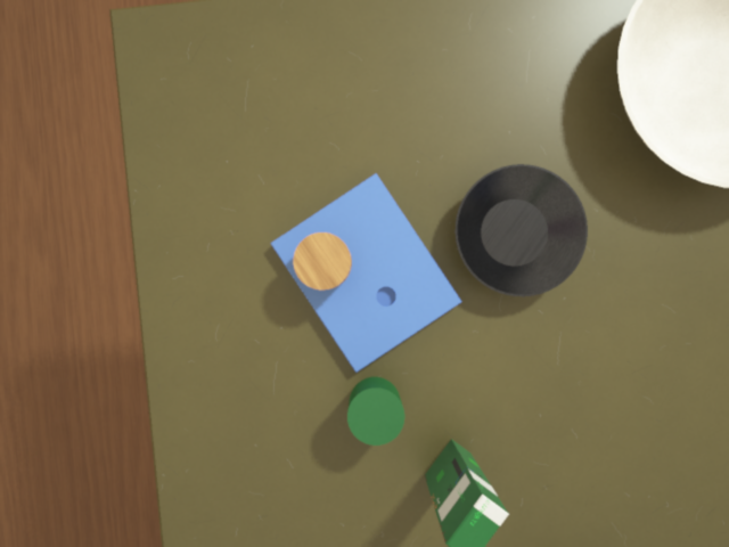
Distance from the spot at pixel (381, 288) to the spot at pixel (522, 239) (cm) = 9.8 cm
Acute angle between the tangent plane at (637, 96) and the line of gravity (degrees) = 51°
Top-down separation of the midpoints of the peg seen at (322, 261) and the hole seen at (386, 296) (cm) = 4.5 cm
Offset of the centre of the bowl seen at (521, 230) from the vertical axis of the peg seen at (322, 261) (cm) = 12.5 cm
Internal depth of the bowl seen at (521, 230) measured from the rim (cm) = 1.6 cm
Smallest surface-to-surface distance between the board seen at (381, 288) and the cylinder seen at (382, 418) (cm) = 0.7 cm
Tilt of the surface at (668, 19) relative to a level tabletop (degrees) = 39°
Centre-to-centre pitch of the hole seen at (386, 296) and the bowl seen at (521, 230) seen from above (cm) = 9.4 cm
